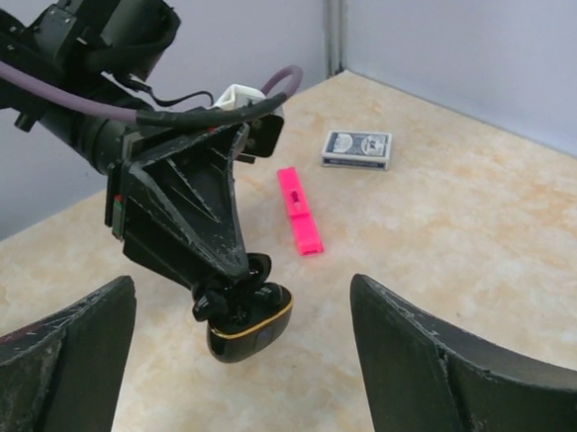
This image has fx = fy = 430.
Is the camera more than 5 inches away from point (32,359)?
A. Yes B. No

B

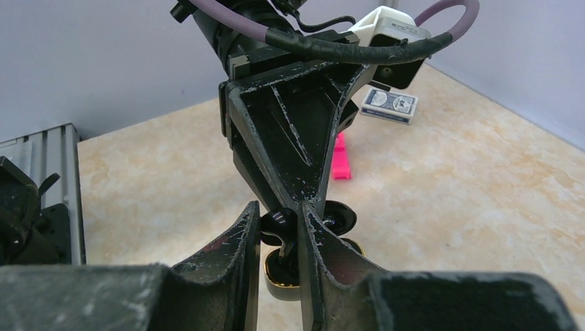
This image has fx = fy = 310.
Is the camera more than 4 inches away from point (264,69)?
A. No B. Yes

B

